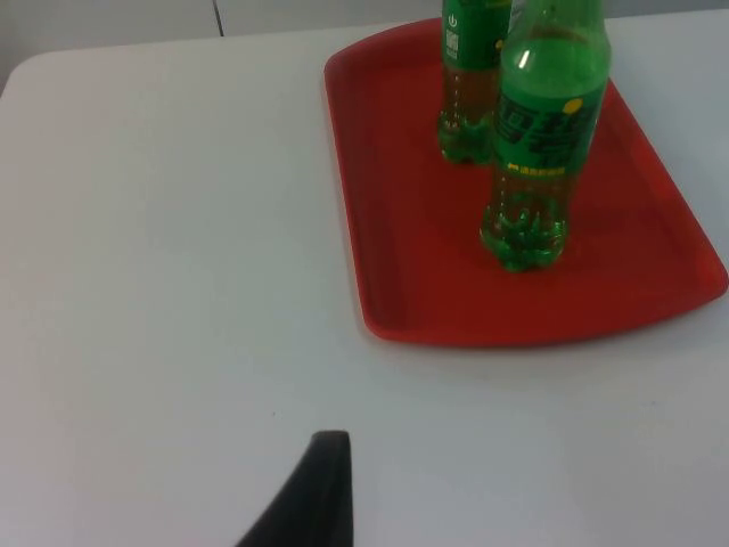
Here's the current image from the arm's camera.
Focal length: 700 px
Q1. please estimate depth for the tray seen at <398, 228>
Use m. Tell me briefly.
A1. The estimated depth of the tray seen at <398, 228> from the camera is 0.542 meters.

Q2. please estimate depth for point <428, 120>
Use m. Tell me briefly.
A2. The estimated depth of point <428, 120> from the camera is 0.628 meters.

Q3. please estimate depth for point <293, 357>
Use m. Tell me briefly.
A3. The estimated depth of point <293, 357> from the camera is 0.471 meters.

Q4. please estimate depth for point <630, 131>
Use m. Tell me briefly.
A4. The estimated depth of point <630, 131> from the camera is 0.596 meters.

